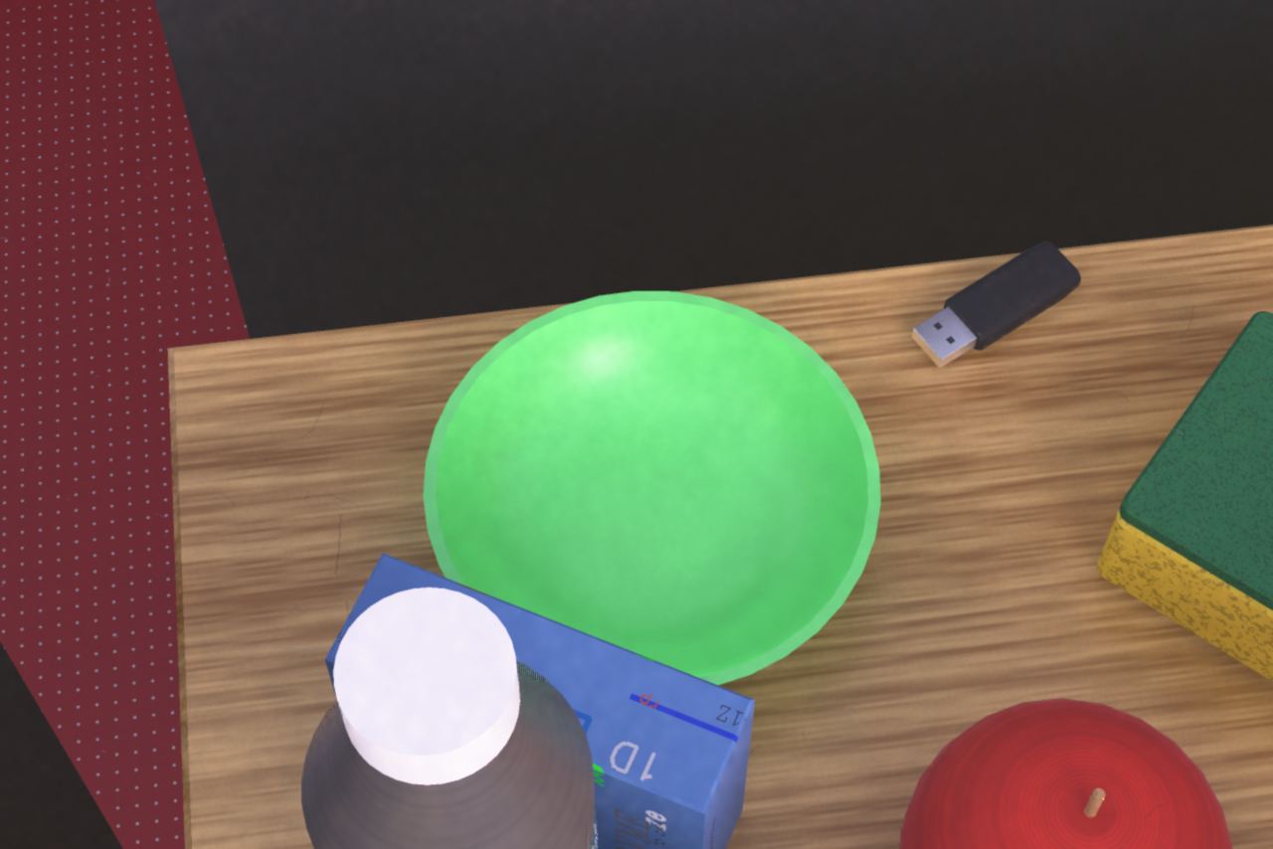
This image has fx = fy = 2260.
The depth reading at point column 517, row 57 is 79cm.
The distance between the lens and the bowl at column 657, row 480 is 57cm.
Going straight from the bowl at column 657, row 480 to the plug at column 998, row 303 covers 10cm.
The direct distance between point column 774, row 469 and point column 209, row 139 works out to 32cm.
